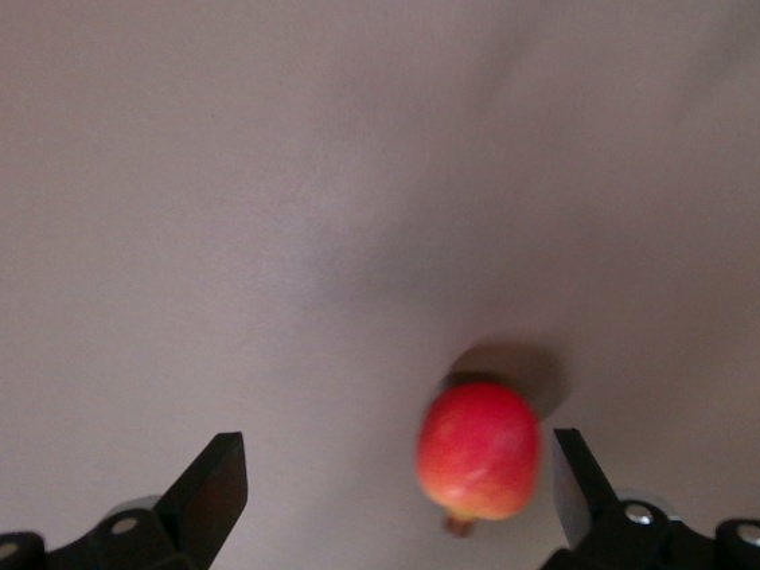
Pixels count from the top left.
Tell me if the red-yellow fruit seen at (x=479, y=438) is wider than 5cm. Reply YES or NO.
YES
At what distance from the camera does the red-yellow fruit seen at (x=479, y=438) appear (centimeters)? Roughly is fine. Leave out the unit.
29
